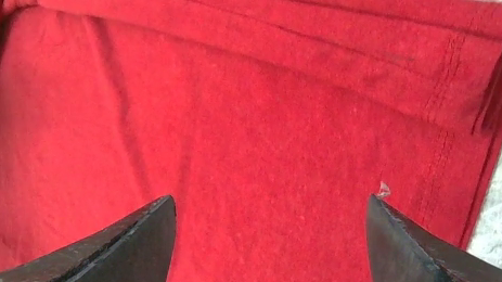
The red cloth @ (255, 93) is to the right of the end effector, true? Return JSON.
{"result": false}
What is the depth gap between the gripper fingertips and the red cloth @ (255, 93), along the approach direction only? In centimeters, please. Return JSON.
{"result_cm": 12.6}
